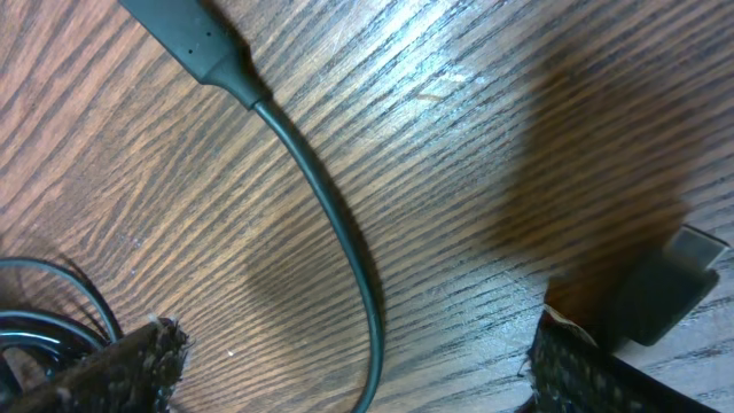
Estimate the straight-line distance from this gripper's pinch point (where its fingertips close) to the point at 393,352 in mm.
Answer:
25

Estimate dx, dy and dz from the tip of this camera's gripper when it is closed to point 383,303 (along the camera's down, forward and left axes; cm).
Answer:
(-0.6, 1.4, -0.6)

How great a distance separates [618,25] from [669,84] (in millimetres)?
15

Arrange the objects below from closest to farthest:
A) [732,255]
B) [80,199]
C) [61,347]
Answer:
[732,255]
[80,199]
[61,347]

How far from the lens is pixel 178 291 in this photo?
139 mm

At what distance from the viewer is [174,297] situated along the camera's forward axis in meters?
0.141

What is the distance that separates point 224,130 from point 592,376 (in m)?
0.105

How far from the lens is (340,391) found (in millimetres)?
129

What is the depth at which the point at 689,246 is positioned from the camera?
0.252 feet

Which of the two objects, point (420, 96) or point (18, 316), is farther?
point (18, 316)

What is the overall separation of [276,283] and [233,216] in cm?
2.6

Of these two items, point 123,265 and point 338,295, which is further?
point 123,265

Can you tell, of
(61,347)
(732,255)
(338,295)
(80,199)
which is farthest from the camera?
(61,347)

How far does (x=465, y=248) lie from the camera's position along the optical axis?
0.094 meters

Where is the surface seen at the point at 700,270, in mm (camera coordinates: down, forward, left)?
(14, 77, -70)

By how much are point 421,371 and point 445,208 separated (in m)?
0.055

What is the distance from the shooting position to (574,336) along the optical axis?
8.4 centimetres

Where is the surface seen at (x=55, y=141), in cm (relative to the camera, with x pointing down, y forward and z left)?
(-2.2, 13.0, 10.9)

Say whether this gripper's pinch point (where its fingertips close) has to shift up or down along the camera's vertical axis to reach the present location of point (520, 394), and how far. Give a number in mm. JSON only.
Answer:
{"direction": "down", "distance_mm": 19}

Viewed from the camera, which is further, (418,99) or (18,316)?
(18,316)

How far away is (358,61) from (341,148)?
0.85 inches

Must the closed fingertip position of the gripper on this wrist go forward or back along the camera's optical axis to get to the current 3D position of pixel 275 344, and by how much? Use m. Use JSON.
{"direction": "forward", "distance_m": 0.037}

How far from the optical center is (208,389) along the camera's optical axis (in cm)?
15.6

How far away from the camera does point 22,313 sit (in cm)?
17.7

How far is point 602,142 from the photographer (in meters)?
0.076

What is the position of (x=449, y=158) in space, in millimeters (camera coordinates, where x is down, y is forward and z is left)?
(-11, 87, -20)

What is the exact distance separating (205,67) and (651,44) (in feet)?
0.317
